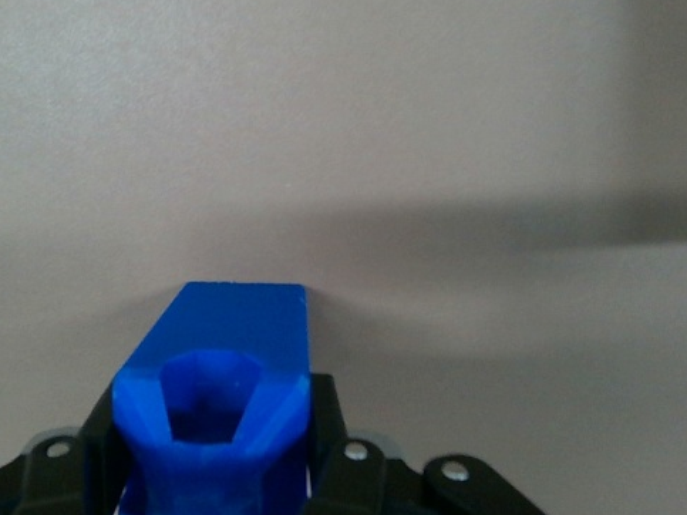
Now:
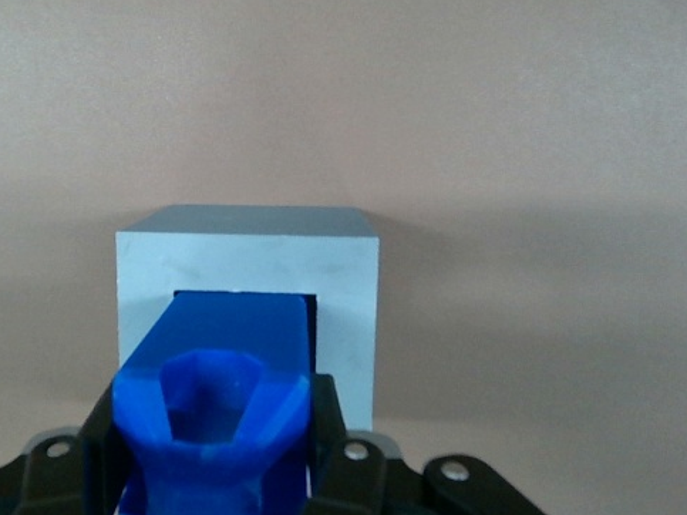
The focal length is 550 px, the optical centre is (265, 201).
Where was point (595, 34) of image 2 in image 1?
out of view
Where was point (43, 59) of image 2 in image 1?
out of view
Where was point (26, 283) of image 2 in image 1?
[527, 80]
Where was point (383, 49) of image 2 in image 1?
out of view
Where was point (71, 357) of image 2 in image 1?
[596, 185]
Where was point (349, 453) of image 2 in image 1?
on the gripper
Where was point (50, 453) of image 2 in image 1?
on the gripper
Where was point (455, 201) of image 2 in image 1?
out of view
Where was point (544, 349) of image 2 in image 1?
out of view
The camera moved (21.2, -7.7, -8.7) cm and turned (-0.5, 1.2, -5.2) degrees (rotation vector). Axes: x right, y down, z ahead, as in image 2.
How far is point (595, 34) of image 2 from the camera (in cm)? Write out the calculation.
Same point in image 1: out of view, so can't triangulate
Depth: about 24.7 cm
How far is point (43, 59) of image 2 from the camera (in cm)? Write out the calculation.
Same point in image 1: out of view, so can't triangulate
Depth: about 26.4 cm
